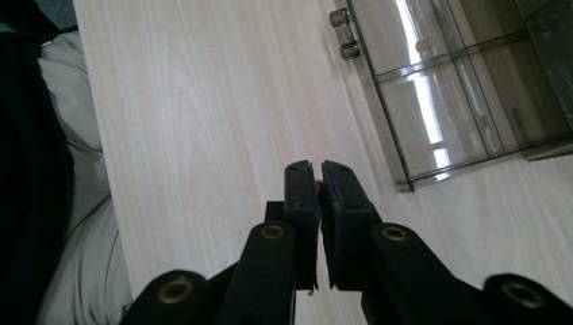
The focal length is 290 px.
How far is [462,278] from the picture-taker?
0.196 meters

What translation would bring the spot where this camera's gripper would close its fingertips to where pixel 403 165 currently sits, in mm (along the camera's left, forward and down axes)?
(-62, 64, -4)

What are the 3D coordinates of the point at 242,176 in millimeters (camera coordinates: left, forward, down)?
(31, 211, 10)

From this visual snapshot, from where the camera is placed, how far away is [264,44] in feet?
0.722

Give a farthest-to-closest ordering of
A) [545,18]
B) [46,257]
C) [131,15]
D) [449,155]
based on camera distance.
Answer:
[46,257]
[131,15]
[449,155]
[545,18]

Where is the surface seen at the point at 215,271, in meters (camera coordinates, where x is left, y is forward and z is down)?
(0.049, 0.205, 0.076)

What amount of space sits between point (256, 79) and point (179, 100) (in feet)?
0.196

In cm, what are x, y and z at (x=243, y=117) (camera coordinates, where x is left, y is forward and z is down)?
(3.1, 21.5, -3.3)

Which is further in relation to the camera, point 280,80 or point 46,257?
point 46,257

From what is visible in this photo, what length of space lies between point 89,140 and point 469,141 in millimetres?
360

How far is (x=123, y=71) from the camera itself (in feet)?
0.733

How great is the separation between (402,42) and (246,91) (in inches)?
4.70

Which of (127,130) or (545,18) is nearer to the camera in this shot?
(545,18)

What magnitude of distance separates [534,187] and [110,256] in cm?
37.1

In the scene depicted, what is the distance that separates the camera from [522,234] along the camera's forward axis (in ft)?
0.643

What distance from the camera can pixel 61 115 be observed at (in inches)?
12.03

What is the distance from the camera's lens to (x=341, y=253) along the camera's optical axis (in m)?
0.075

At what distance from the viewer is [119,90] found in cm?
22.2

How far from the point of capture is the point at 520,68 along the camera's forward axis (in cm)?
20.7

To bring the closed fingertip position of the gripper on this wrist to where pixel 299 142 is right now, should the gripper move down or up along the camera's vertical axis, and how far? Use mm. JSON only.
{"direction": "up", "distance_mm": 20}

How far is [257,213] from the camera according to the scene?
20.7 cm

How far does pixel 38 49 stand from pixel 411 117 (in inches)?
15.03

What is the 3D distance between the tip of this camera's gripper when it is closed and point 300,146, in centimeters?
10.0

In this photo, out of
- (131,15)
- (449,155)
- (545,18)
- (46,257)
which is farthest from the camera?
(46,257)

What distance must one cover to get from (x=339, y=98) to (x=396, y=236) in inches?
6.23

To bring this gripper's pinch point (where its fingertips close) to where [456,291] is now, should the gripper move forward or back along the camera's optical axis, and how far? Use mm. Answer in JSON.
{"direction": "back", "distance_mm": 61}

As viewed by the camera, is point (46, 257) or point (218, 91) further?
point (46, 257)
